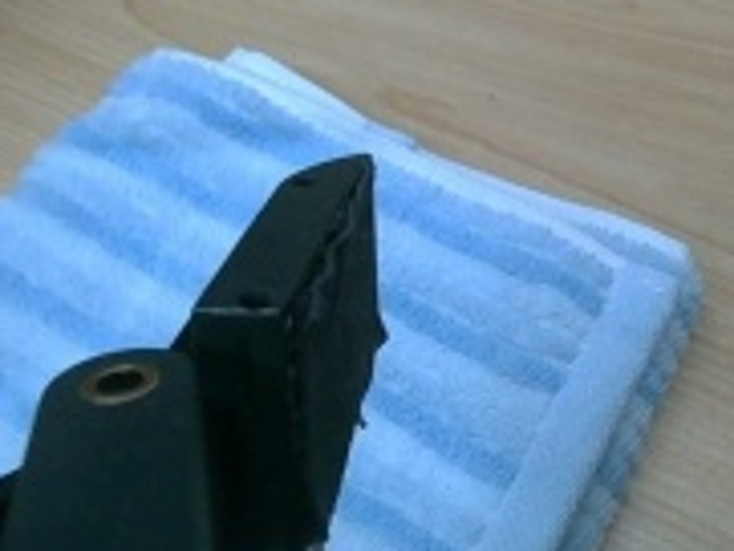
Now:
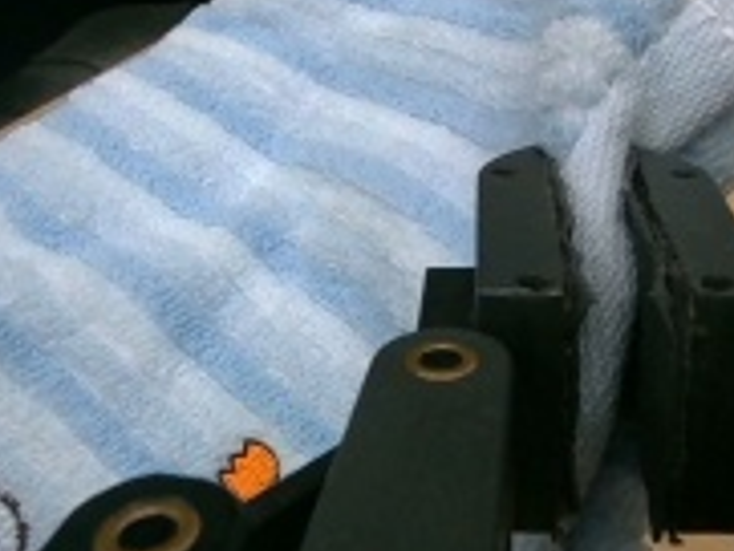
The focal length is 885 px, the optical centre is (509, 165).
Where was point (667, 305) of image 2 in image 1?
on the gripper
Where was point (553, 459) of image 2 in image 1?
on the gripper
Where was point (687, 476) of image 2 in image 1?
on the gripper
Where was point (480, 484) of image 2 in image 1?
on the gripper
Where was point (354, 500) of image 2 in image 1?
on the gripper
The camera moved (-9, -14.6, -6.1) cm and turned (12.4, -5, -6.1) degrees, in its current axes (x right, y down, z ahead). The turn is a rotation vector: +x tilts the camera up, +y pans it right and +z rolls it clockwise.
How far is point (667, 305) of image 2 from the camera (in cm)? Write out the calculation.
Match in image 1: it moves with the camera, so can't triangulate
Depth ≈ 8.2 cm
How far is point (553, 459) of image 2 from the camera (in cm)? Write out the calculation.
Match in image 1: it moves with the camera, so can't triangulate
Depth ≈ 7.9 cm
